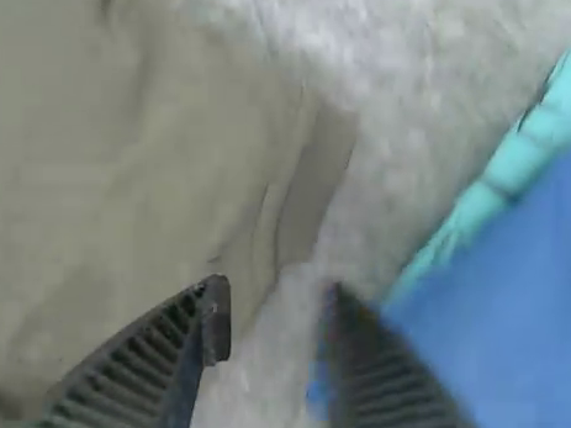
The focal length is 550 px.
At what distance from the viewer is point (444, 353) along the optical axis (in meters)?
0.202

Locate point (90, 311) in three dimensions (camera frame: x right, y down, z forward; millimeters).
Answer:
(-68, 34, 193)

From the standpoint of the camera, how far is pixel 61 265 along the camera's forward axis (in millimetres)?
190

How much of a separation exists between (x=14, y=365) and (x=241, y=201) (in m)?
0.098

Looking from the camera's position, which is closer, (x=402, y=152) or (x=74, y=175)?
(x=74, y=175)

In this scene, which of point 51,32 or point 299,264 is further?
point 299,264

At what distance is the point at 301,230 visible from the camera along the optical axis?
22.4 cm

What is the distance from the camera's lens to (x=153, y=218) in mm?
195

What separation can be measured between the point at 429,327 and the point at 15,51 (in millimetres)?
176

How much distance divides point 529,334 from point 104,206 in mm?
160

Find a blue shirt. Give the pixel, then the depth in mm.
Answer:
(530,276), 205 mm

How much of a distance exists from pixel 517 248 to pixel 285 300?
0.090m

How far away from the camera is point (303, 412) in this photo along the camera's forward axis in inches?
9.22

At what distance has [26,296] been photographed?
18.8cm

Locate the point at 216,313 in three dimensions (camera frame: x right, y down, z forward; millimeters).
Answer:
(-15, 22, 121)

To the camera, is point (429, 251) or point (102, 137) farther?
point (429, 251)

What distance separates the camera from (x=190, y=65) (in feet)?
0.675

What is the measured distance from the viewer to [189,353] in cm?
10.8
